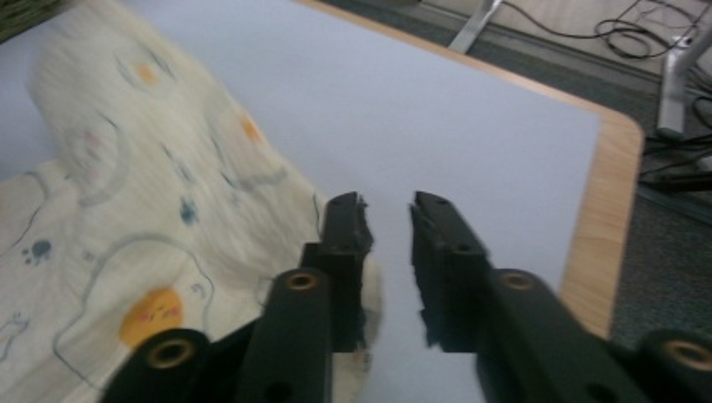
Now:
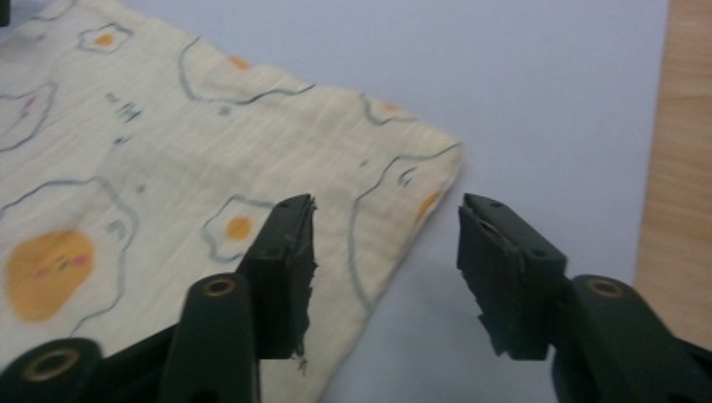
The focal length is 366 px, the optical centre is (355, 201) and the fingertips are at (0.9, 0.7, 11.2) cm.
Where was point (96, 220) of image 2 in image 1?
[184, 281]
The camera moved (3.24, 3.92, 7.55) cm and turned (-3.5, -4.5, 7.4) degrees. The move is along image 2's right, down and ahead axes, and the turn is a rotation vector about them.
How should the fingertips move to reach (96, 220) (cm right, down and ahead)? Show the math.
In image 1: (184, 281)
Lens distortion: small
Without the rotation = (184, 281) rotated by (3.5, 4.5, -7.4) degrees = (229, 274)
Shift in x = 229 - 96 = 133 px
Pixels from centre = 229 - 355 = -126 px
Depth = (focal length · move right - pixels from centre · move ahead) / shift = (366 · 3.24 - (-126) · 7.55) / 133 = (1185.84 - (-951.3)) / 133 = 2137.14 / 133 = 16.1 cm
Right of the camera = (x - centre x) · depth / focal length = (96 - 355) · 16.1 / 366 = -11.4 cm
Down from the camera = (y - centre y) · depth / focal length = (220 - 201) · 16.1 / 366 = 0.8 cm
Offset = (right, down, depth) - fingertips = (-11.4, 0.8, 16.1) - (0.9, 0.7, 11.2) = (-12.3, 0.1, 4.9) cm
Would closing now pinch that exact spot? no
